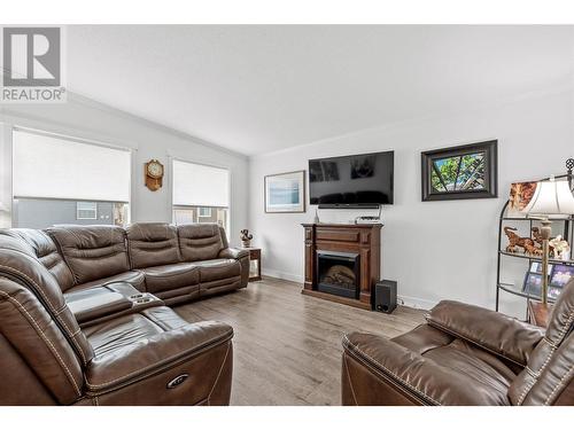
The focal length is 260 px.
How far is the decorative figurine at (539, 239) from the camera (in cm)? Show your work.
Edges: (531, 228), (551, 256)
True span: about 30.0 cm
Span in the image = sqrt((551 - 531)^2 + (256 - 228)^2) = 34 px
Distance = focal length * true span / span in the image = 260 * 30.0 / 34 = 229.4 cm
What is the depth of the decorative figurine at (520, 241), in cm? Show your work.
Edges: (506, 247), (542, 247)
True span: about 33.0 cm
Span in the image = 542 - 506 = 36 px
Distance = focal length * true span / span in the image = 260 * 33.0 / 36 = 238.3 cm
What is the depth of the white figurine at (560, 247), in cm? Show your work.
Edges: (559, 234), (559, 259)
True span: about 20.7 cm
Span in the image = 259 - 234 = 25 px
Distance = focal length * true span / span in the image = 260 * 20.7 / 25 = 215.3 cm
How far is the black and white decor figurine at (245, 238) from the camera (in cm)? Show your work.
Edges: (245, 228), (247, 248)
True span: about 35.4 cm
Span in the image = sqrt((247 - 245)^2 + (248 - 228)^2) = 20 px
Distance = focal length * true span / span in the image = 260 * 35.4 / 20 = 460.2 cm
